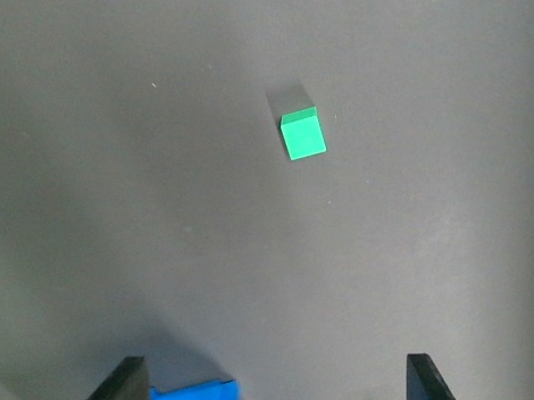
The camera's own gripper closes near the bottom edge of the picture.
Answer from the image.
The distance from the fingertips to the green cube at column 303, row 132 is 282 millimetres.
